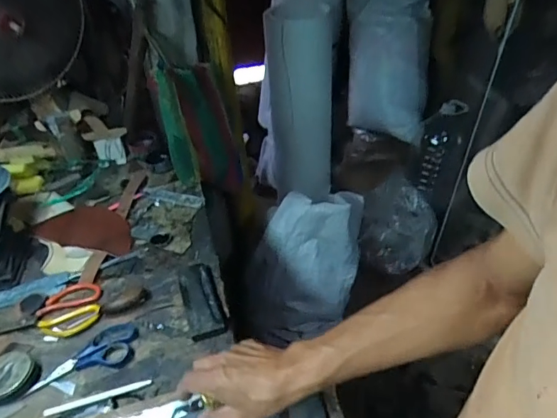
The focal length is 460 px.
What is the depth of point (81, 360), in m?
0.677
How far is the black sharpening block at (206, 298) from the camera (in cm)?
73.7
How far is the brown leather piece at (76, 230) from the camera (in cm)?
96.3
